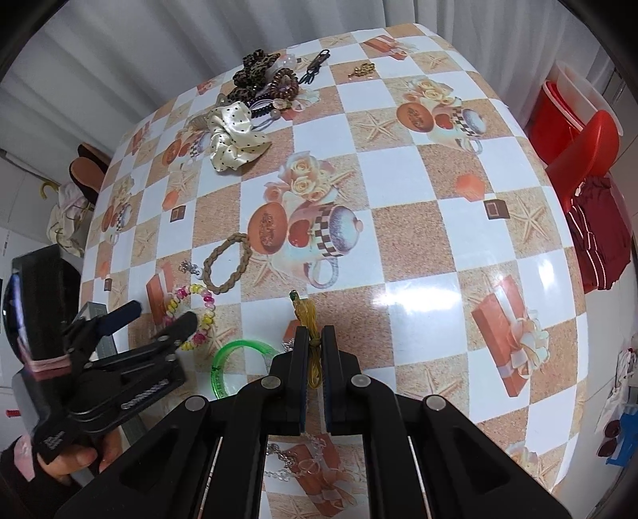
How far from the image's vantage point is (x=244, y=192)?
24.7 centimetres

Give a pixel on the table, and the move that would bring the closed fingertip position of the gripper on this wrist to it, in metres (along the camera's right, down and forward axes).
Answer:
(419,239), offset (0.088, -0.064, 0.061)

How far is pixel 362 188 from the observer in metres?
0.213

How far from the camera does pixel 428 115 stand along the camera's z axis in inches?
8.38

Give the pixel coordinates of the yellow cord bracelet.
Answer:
(309, 315)

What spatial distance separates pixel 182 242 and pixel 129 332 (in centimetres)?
14.8

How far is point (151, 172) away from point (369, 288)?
378mm

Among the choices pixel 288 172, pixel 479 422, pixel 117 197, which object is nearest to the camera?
pixel 479 422

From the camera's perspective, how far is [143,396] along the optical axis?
0.356 feet

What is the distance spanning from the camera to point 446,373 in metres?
0.162

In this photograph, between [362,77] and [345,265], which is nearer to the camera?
[345,265]

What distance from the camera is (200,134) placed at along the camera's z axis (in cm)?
30.0

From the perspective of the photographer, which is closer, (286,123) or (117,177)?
(286,123)

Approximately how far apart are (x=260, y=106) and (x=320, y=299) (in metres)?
0.260

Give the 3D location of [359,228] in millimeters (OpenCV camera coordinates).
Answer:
(40, -38, 206)

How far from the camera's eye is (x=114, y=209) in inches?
12.77

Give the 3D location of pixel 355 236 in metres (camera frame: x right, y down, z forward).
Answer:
(0.036, -0.030, 0.205)

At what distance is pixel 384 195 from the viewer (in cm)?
20.7

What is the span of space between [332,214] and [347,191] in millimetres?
27
